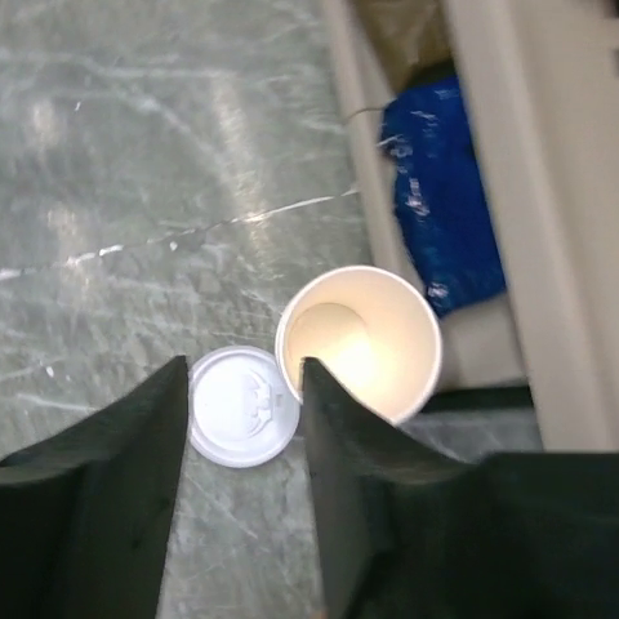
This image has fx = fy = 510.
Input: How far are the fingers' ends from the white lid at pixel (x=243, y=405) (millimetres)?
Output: I'd put it at 256 mm.
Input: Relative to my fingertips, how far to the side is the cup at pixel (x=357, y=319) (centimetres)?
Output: 6.5 cm right, roughly.
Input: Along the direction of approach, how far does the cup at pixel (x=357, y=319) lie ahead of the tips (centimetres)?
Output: 12.2 cm.
